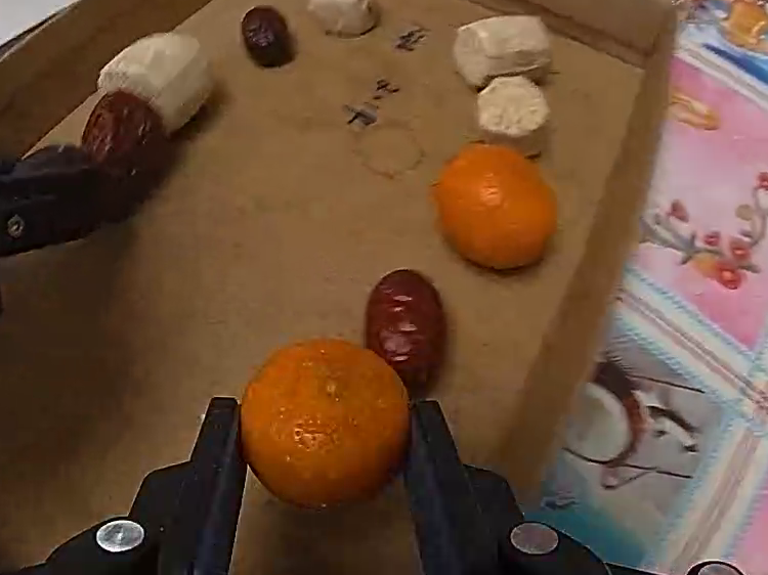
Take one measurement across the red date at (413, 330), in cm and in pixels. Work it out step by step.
True span ≈ 2.6 cm
Endpoints: (373, 288), (446, 364)
Span in the image = √((446 - 373)² + (364 - 288)²) = 105 px
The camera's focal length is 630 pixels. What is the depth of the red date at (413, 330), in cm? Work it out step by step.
Depth = focal length · true span / span in the image = 630 · 2.6 / 105 = 15.6 cm
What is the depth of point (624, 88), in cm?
23.3
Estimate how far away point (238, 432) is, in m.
0.11
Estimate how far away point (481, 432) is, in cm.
15.3
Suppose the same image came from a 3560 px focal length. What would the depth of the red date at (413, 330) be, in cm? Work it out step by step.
Depth = focal length · true span / span in the image = 3560 · 2.6 / 105 = 88.2 cm
